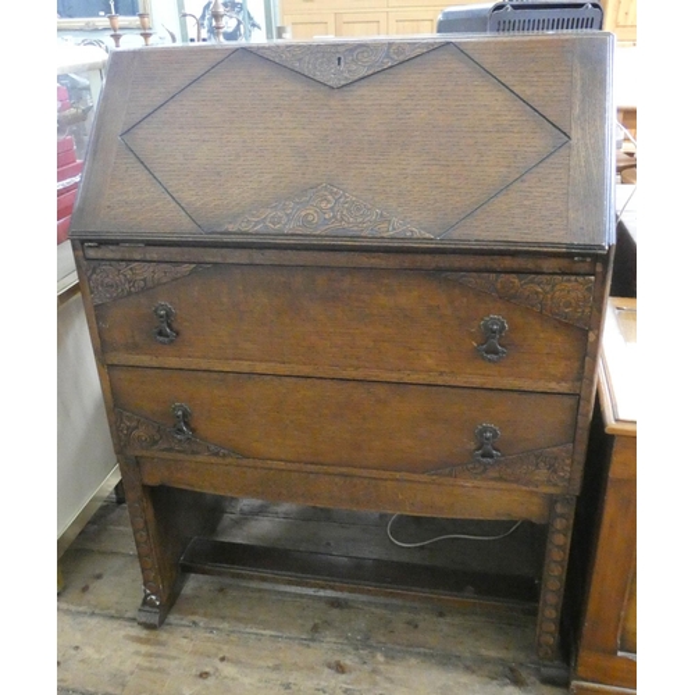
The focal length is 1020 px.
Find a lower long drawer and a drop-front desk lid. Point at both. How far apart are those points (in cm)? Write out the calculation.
Lower long drawer: pixel (348, 426), depth ≈ 155.7 cm
Drop-front desk lid: pixel (355, 145), depth ≈ 145.3 cm
Gap across the image ≈ 40.7 cm
Depth gap = 155.7 - 145.3 = 10.4 cm
Total distance = √(gap across the image² + depth gap²) = √(40.7² + 10.4²) = 42.0 cm
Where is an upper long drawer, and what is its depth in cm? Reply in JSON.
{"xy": [346, 324], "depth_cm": 148.1}
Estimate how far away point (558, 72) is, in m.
1.419
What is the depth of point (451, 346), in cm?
146.4
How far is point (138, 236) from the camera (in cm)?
147.9
